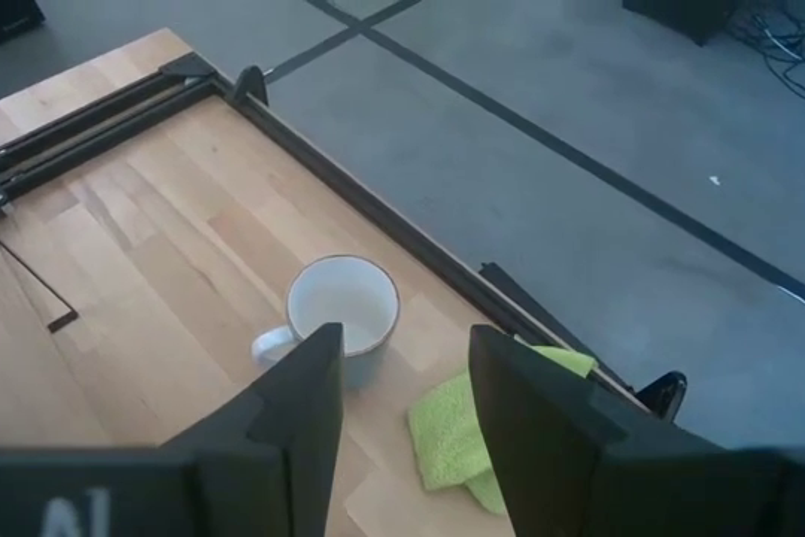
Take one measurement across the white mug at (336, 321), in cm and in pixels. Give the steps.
Physical size ≈ 8.8 cm
Edge pixels: (286, 302), (386, 341)
Size in pixels = sqrt((386 - 286)^2 + (341 - 302)^2) = 107 px
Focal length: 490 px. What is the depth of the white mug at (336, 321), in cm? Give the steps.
Distance = focal length * physical size / size in pixels = 490 * 8.8 / 107 = 40.3 cm
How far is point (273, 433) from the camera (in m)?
0.06
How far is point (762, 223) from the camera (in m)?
1.72
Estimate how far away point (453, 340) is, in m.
0.51
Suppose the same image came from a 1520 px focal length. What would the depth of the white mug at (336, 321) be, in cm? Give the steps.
Distance = focal length * physical size / size in pixels = 1520 * 8.8 / 107 = 125.0 cm
